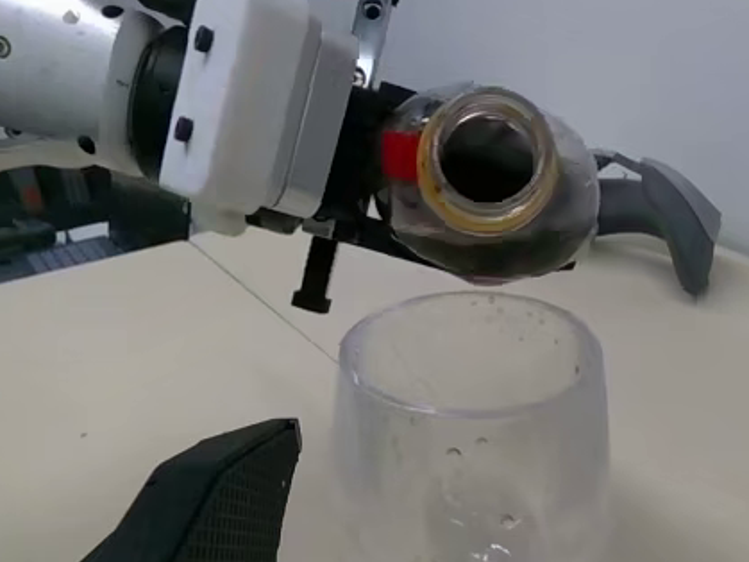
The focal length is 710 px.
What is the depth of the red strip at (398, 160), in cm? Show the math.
True size ≈ 1.1 cm
Edges: (398, 179), (400, 133)
Size in the image = √((400 − 398)² + (179 − 133)²) = 46 px
Distance from the camera = focal length × true size / size in the image = 710 × 1.1 / 46 = 17.0 cm
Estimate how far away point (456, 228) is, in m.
0.171
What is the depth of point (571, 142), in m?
0.174
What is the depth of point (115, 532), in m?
0.068
